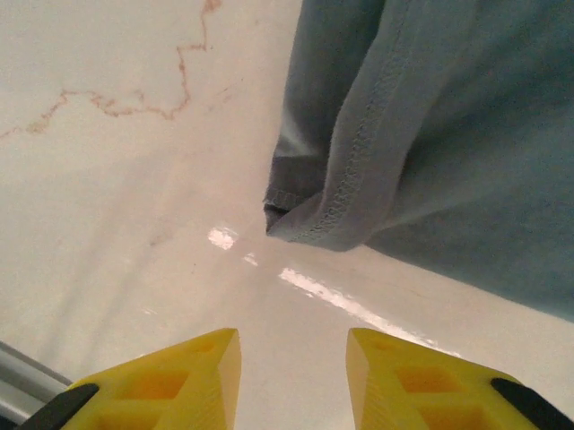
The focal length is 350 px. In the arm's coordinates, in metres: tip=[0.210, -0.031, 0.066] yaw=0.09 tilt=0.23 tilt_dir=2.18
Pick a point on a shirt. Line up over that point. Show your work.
Shirt: at (309, 219)
Where the gripper would land: (307, 268)
Error right in the picture: about 0.002 m
Error up in the picture: about 0.027 m
Picture right, in the arm's axes = (cos(yaw), sin(yaw)) = (cos(0.09), sin(0.09)) = (0.996, 0.090)
Picture up, in the arm's axes = (-sin(yaw), cos(yaw)) = (-0.090, 0.996)
Move = error right * picture right + error up * picture up = 0.002 * (0.996, 0.090) + 0.027 * (-0.090, 0.996) = (0.000, 0.027) m
Target = tip + move = (0.210, -0.031) + (0.000, 0.027) = (0.210, -0.004) m
Length of the move = sqrt(0.000^2 + 0.027^2) = 0.027 m
Lined up already (within 0.02 m)? 0.027 >= 0.02, so no
